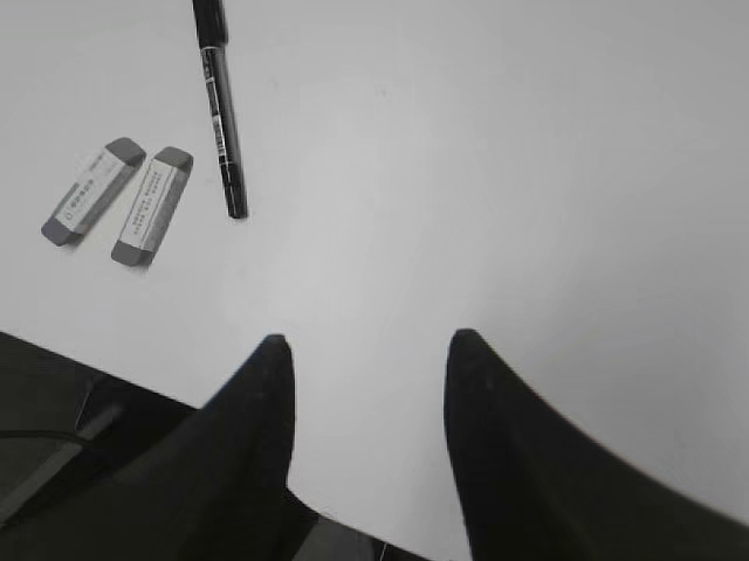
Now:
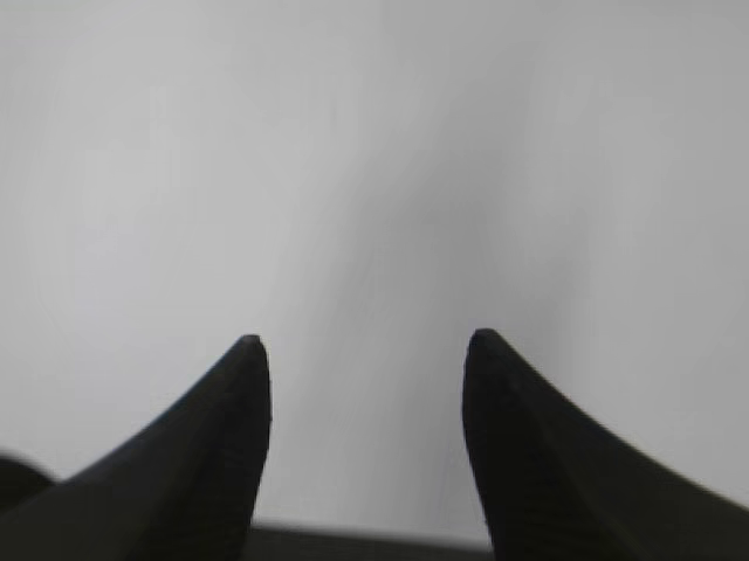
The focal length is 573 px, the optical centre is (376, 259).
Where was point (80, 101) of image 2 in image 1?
[346, 83]
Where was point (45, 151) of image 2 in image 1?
[312, 123]
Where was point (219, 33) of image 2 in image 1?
[469, 27]
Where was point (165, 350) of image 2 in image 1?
[387, 315]
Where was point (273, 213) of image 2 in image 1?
[505, 187]
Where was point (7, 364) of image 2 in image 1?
[249, 310]
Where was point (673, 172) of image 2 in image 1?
out of view
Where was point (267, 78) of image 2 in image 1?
[510, 64]
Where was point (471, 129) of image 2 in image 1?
[727, 111]
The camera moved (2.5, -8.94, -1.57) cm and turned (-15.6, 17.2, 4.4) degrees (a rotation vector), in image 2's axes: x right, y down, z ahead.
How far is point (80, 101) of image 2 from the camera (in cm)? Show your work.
In image 1: (346, 83)
Lens distortion: small
With the camera's turn undone = (346, 83) rotated by (15.6, -17.2, -4.4) degrees = (123, -120)
Shift in y = -120 - 101 = -221 px
Pixels from centre = -120 - 259 = -379 px
Depth = (focal length · move down - pixels from centre · move ahead) / shift = (573 · (-8.94) - (-379) · (-1.57)) / (-221) = (-5122.62 - 595.03) / (-221) = -5717.65 / (-221) = 25.9 cm
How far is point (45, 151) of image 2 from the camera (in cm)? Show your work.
In image 1: (312, 123)
Lens distortion: small
With the camera's turn undone = (312, 123) rotated by (15.6, -17.2, -4.4) degrees = (86, -67)
Shift in y = -67 - 151 = -218 px
Pixels from centre = -67 - 259 = -326 px
Depth = (focal length · move down - pixels from centre · move ahead) / shift = (573 · (-8.94) - (-326) · (-1.57)) / (-218) = (-5122.62 - 511.82) / (-218) = -5634.44 / (-218) = 25.8 cm
